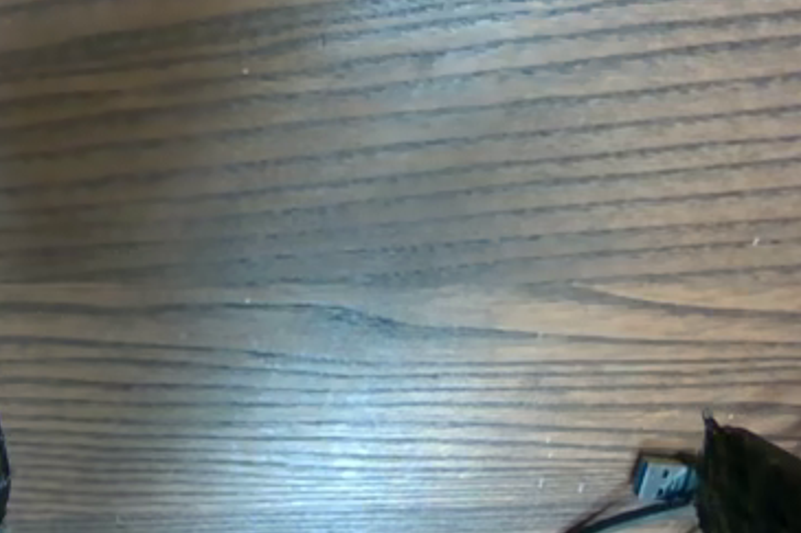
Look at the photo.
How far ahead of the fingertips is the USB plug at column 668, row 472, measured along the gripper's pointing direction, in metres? 0.086 metres from the fingertips.
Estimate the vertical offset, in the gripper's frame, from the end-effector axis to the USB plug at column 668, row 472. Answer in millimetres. It's 95 millimetres down.
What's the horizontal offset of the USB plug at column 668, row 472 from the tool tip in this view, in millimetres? That's 92 millimetres right.
